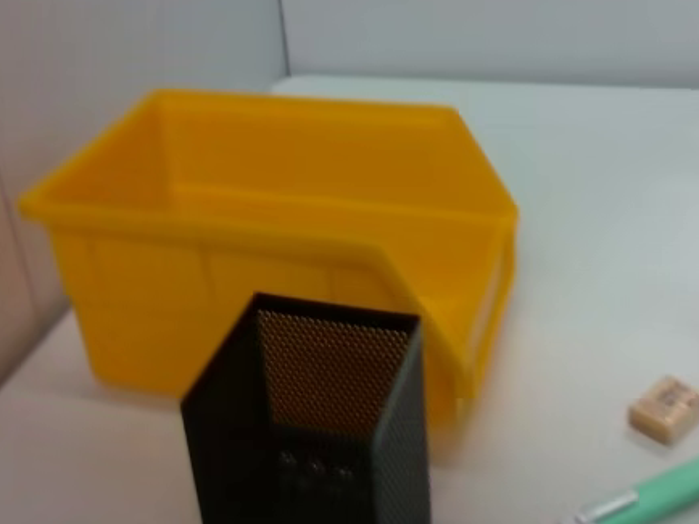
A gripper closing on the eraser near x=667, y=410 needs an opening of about 3.4cm.
